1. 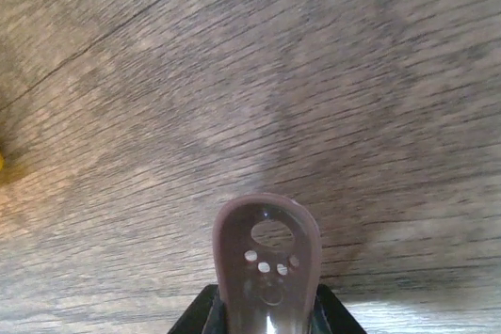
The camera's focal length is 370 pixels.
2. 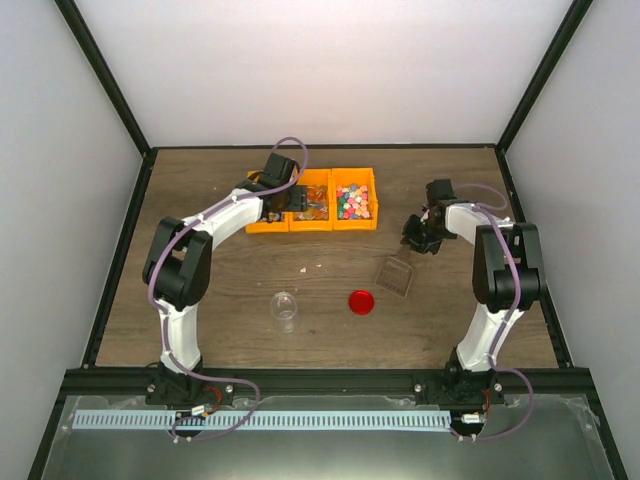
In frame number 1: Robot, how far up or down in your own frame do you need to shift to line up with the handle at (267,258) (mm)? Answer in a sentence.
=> Offset is 13 millimeters up.
